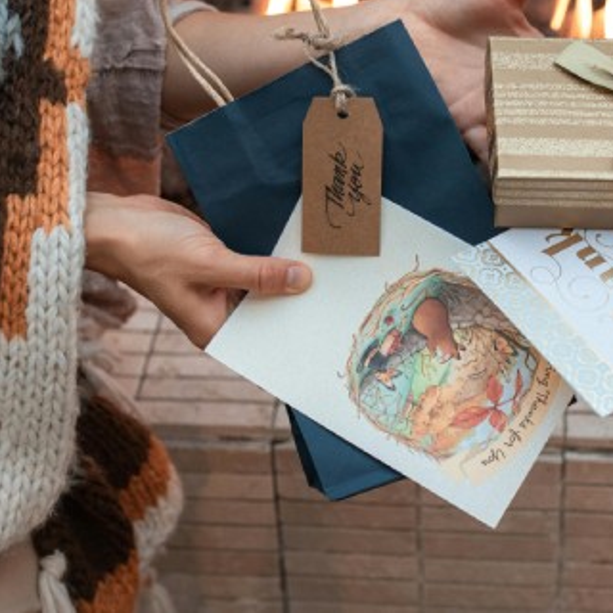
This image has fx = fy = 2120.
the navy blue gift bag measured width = 15.3 centimetres
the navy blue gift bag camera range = 108.1 centimetres
